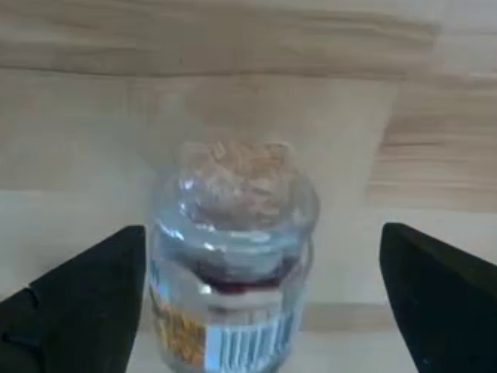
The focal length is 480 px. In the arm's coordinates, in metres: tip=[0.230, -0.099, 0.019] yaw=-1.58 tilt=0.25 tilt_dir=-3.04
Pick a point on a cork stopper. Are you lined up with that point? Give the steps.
Cork stopper: at (241, 177)
Spot straight below the gripper: (275, 248)
Error right in the image ≈ -0.008 m
Error up in the image ≈ 0.016 m
Image right, in the arm's axes = (cos(yaw), sin(yaw)) = (cos(-1.58), sin(-1.58)) = (-0.009, -1.000)
Image up, in the arm's axes = (-sin(yaw), cos(yaw)) = (1.000, -0.009)
Move = error right × image right + error up × image up = -0.008 × (-0.009, -1.000) + 0.016 × (1.000, -0.009) = (0.016, 0.008) m
New position = tip + move = (0.230, -0.099) + (0.016, 0.008) = (0.246, -0.091) m
Distance to move = √(0.016² + 0.008²) = 0.018 m
Lined up (within 0.02 m)? 0.018 < 0.02, so yes
